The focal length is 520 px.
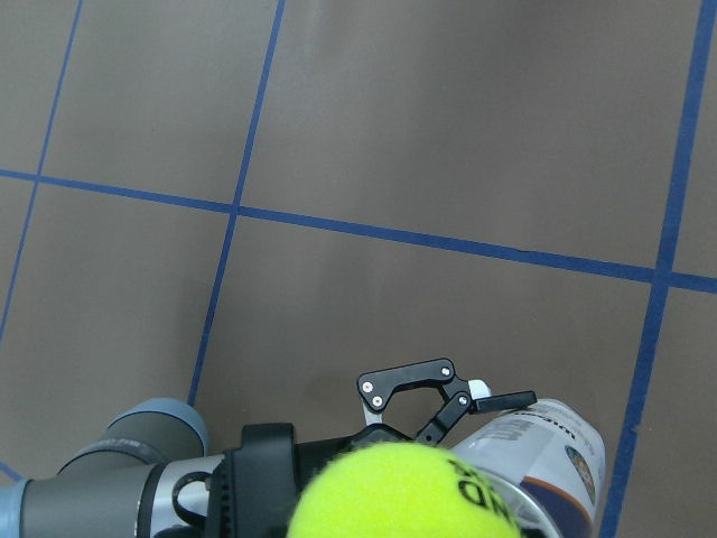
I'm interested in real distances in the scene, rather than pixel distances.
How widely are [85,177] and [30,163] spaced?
0.490ft

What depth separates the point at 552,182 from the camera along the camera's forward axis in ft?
1.297

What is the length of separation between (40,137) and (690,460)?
87.6 cm

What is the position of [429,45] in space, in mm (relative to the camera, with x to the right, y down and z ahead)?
(64, -199, 463)

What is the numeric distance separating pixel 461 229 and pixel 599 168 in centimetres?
11.2

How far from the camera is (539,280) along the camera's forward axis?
1.283ft

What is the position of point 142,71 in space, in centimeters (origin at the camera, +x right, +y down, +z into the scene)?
(-27.9, -25.3, 66.6)

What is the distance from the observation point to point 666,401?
0.341 m

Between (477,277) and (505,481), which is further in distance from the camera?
(477,277)

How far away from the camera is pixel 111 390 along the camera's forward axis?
0.617 meters

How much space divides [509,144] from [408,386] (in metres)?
0.223

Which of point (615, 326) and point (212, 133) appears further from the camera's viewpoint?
point (212, 133)

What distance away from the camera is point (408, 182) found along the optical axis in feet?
1.499

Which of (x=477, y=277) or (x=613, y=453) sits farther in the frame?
(x=477, y=277)

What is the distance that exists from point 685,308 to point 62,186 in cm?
75.3

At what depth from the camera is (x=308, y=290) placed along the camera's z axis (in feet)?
1.622

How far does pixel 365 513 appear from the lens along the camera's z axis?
11.4 centimetres

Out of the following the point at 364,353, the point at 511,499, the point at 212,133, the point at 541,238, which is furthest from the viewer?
the point at 212,133

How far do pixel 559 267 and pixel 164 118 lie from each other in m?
0.496

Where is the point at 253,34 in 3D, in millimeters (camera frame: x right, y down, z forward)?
(-117, -259, 575)

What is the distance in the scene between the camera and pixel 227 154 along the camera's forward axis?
1.874 ft

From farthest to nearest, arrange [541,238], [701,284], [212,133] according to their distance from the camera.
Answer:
[212,133] > [541,238] > [701,284]

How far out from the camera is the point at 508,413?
299mm
